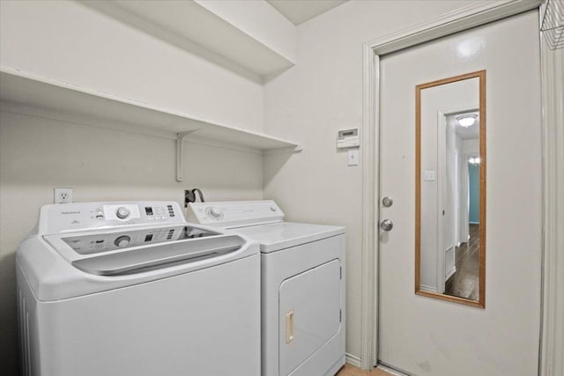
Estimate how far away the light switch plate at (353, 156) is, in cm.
180.7
